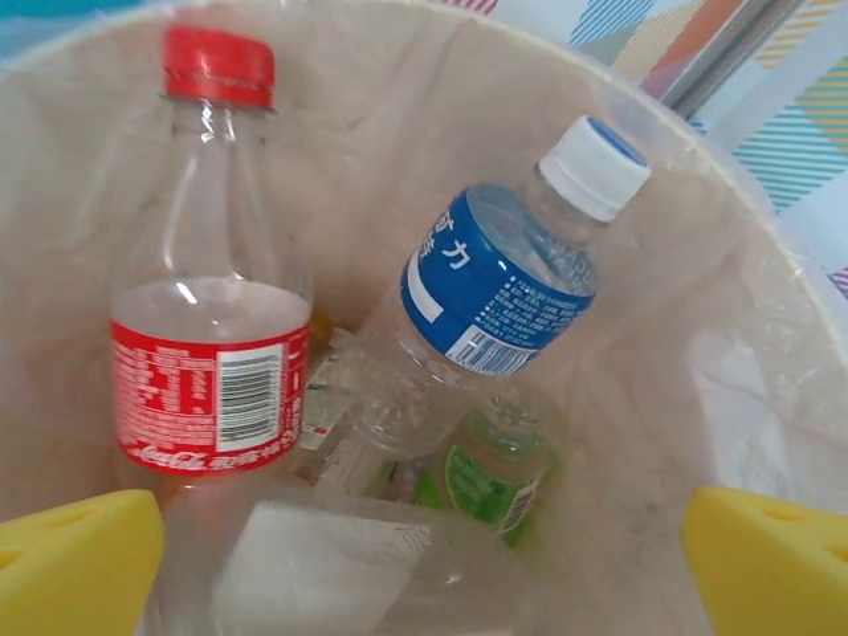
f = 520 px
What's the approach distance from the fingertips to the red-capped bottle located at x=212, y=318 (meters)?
0.064
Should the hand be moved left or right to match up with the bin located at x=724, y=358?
right
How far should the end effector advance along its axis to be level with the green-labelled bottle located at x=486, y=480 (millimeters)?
121
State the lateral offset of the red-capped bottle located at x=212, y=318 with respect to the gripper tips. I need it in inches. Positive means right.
-2.3
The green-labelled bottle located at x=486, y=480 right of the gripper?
yes
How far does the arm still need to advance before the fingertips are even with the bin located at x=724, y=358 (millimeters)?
87
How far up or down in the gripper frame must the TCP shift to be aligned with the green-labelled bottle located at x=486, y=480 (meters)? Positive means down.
0.105
